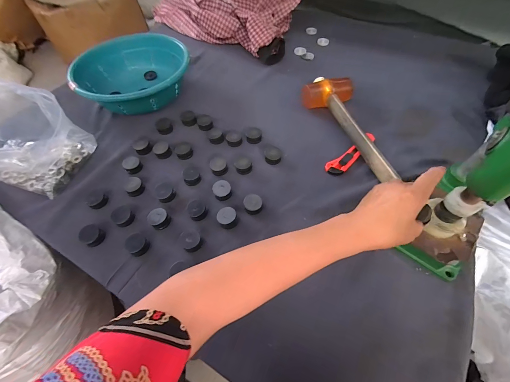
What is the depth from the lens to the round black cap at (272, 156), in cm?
49.3
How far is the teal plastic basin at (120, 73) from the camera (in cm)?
59.7
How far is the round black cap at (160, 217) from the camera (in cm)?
41.8
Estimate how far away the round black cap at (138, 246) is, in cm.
39.4
